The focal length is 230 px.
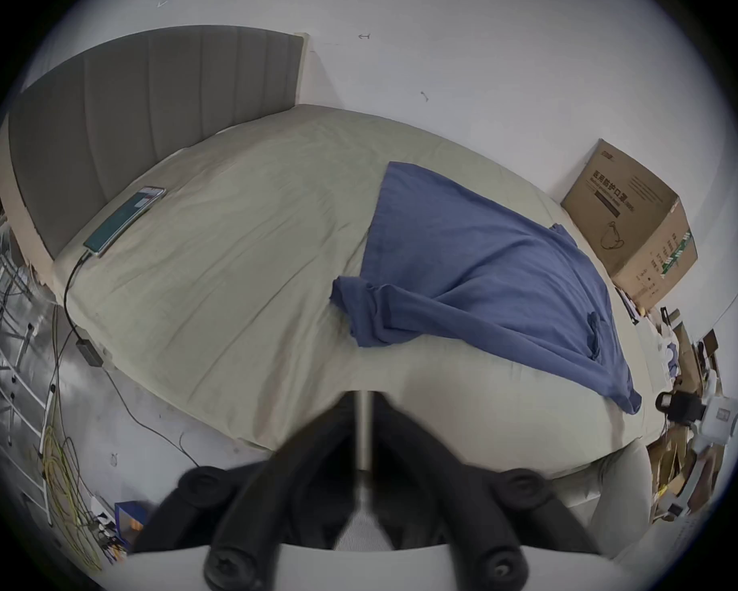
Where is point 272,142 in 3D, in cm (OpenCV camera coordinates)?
(-22.2, -35.6, 42.2)

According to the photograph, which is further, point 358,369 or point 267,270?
point 267,270

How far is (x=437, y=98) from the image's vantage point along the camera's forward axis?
73.8 cm

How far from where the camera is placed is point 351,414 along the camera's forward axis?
85 mm

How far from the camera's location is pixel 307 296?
0.666ft

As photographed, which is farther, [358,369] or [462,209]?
[462,209]

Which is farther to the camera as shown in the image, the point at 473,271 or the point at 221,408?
the point at 473,271

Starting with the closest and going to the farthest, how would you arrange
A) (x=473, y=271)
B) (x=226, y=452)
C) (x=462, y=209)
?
1. (x=226, y=452)
2. (x=473, y=271)
3. (x=462, y=209)

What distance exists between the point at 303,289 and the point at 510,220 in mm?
455

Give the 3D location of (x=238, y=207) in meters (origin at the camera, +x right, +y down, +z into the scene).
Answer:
(-0.174, -0.118, 0.259)

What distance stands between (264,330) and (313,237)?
5.02 inches

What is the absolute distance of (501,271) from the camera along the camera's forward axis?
308mm

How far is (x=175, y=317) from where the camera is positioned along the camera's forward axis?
15.2 centimetres

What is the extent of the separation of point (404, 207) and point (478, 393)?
0.924 ft

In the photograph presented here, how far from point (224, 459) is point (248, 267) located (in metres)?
0.173

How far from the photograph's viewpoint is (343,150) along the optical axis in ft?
1.476

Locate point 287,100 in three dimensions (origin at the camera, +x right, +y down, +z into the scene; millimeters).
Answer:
(-346, -835, 703)

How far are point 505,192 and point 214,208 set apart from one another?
29.37 inches

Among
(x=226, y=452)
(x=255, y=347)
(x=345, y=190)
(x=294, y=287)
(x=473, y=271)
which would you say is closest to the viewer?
(x=226, y=452)

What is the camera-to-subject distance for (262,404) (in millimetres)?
139

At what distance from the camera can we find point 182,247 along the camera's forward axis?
0.197 m

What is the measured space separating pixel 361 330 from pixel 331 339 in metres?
0.028

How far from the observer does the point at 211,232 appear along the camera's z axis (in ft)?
0.726
